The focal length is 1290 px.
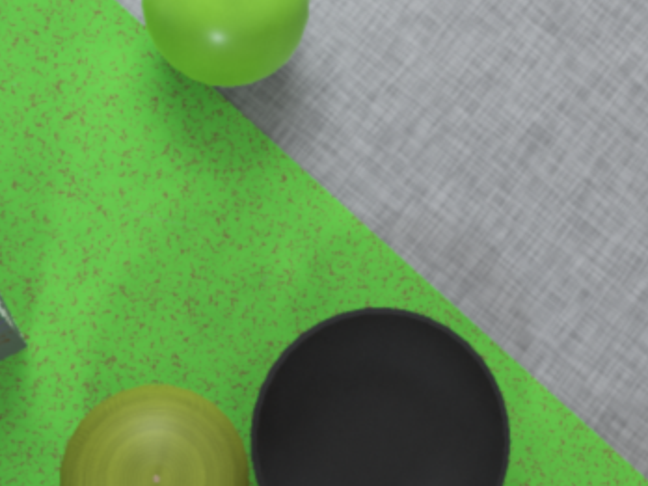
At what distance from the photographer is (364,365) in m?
0.620

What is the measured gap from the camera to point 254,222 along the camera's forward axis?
630mm

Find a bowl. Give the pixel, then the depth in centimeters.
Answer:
(380,440), 61.6 centimeters

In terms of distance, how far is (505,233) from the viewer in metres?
0.648

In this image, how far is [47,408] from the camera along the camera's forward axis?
1.974ft

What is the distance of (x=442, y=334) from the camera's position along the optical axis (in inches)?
23.74

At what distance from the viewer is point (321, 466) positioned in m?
0.610

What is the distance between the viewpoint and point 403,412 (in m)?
0.620
